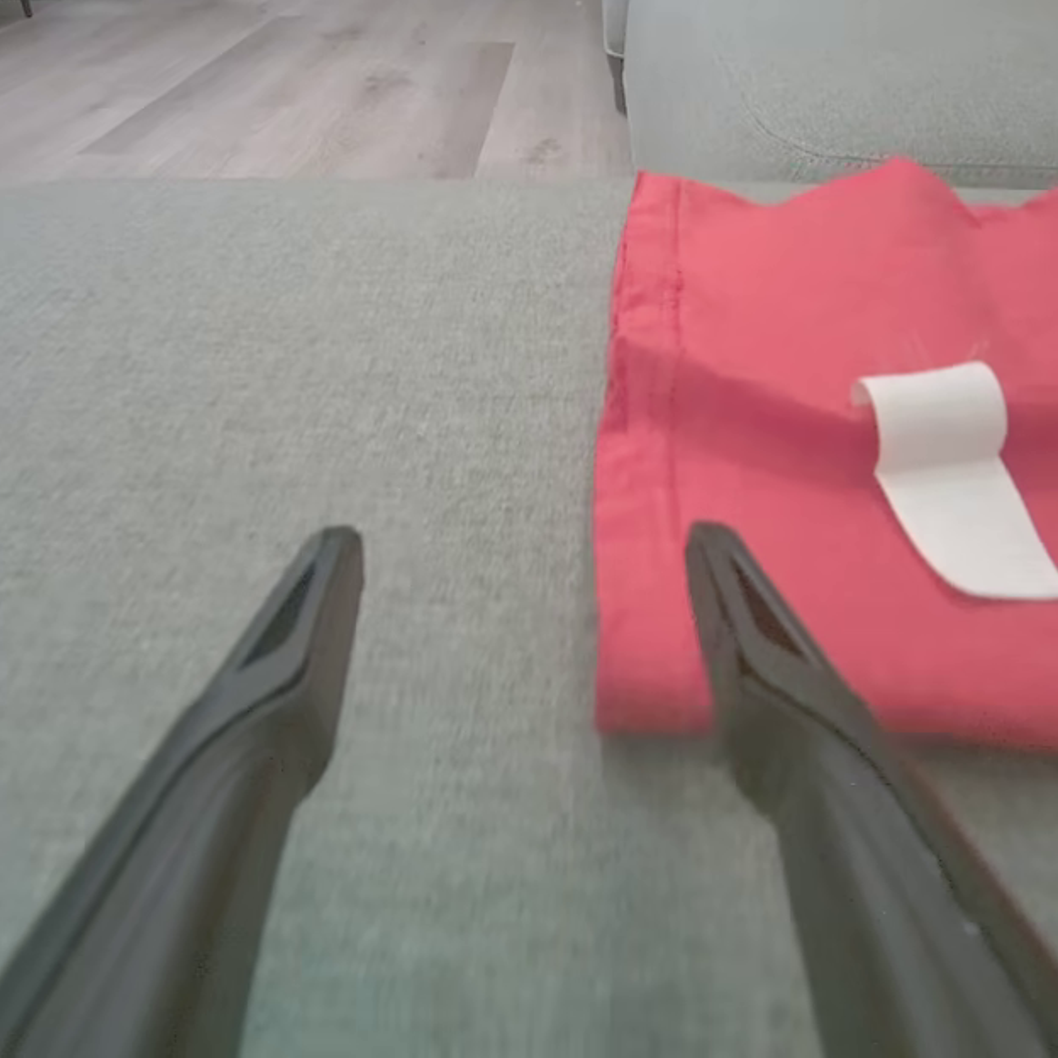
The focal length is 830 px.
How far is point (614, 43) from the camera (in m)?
1.587
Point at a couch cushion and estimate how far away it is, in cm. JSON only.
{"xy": [846, 43], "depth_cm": 63.0}
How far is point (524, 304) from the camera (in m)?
0.251
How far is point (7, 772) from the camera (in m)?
0.140
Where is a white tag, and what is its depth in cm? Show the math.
Pixel: (945, 478)
Edge pixels: (916, 373), (1000, 599)
Size in pixels = √((1000 − 916)² + (599 − 373)²) = 241 px
Actual size ≈ 5.2 cm
Depth = focal length × actual size ÷ size in pixels = 830 × 5.2 ÷ 241 = 17.9 cm
